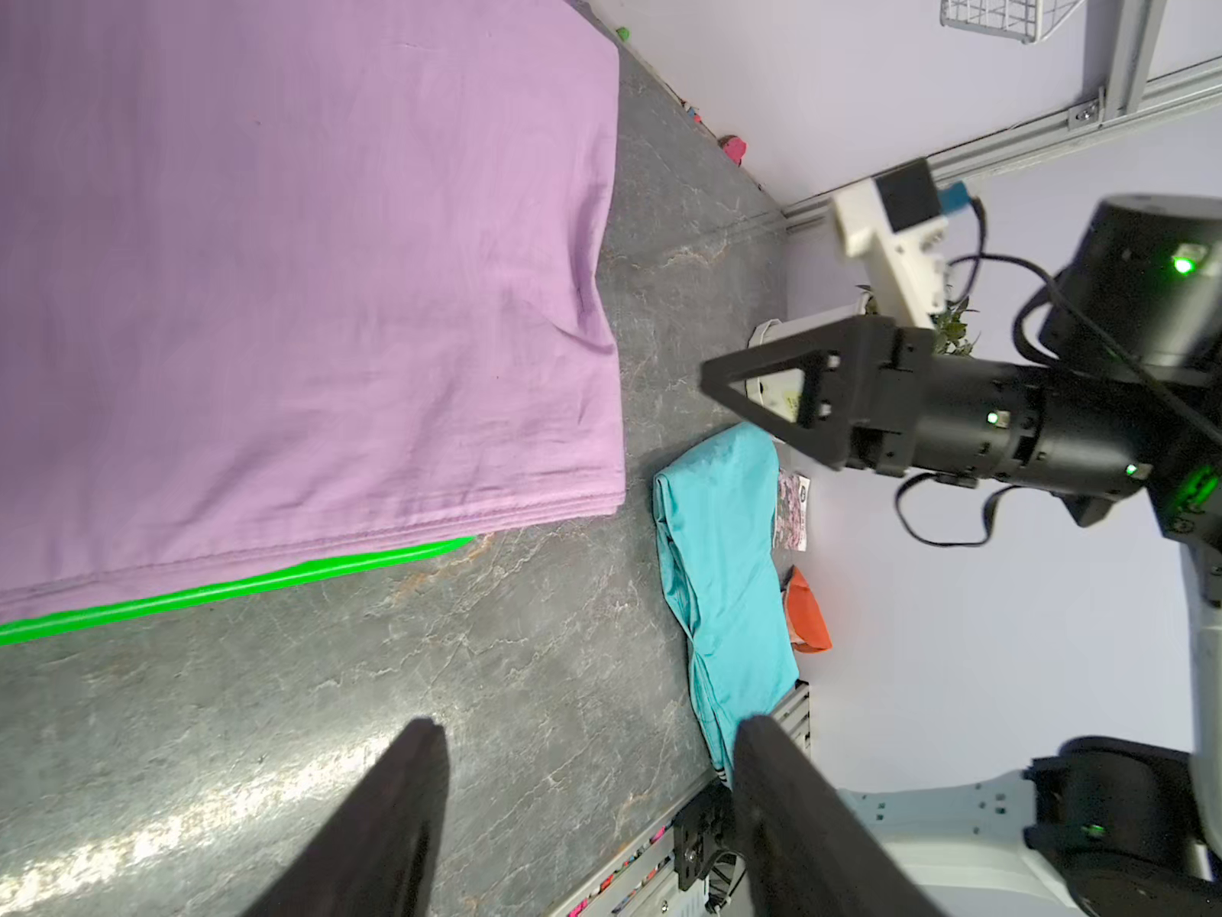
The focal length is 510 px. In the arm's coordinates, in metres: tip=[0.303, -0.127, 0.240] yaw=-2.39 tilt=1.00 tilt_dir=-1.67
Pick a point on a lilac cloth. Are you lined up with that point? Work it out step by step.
Lilac cloth: at (227, 338)
Where the gripper would land if it went straight down: (212, 606)
Error right in the picture ≈ -0.028 m (as if seen from straight overhead; perspective puts the point's pixel right of the landing spot)
Error up in the picture ≈ 0.092 m
Picture right, in the arm's axes = (cos(yaw), sin(yaw)) = (cos(-2.39), sin(-2.39)) = (-0.731, -0.683)
Picture up, in the arm's axes = (-sin(yaw), cos(yaw)) = (0.683, -0.731)
Move = error right × picture right + error up × picture up = -0.028 × (-0.731, -0.683) + 0.092 × (0.683, -0.731) = (0.083, -0.048) m
Target = tip + move = (0.303, -0.127) + (0.083, -0.048) = (0.386, -0.175) m
Length of the move = √(0.083² + (-0.048)²) = 0.096 m
Lined up (within 0.02 m)? 0.096 ≥ 0.02, so no
